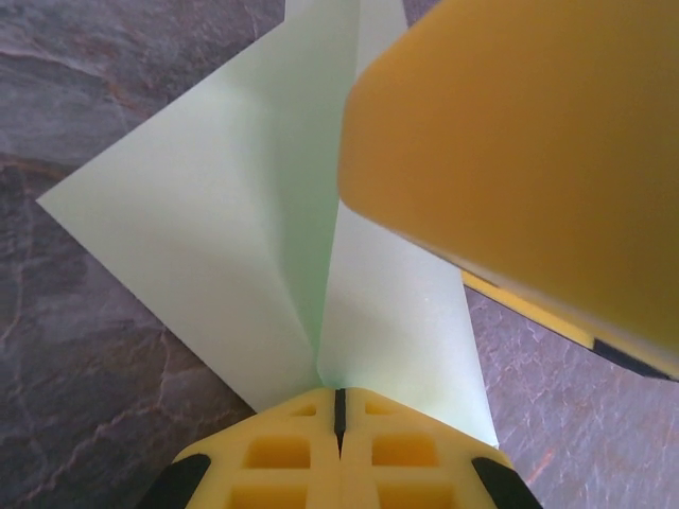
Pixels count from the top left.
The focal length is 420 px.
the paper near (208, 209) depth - 7.3 centimetres
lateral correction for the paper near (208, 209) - Left
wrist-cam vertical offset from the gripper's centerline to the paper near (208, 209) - Up by 4.8 centimetres
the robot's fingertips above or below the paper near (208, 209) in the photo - Below
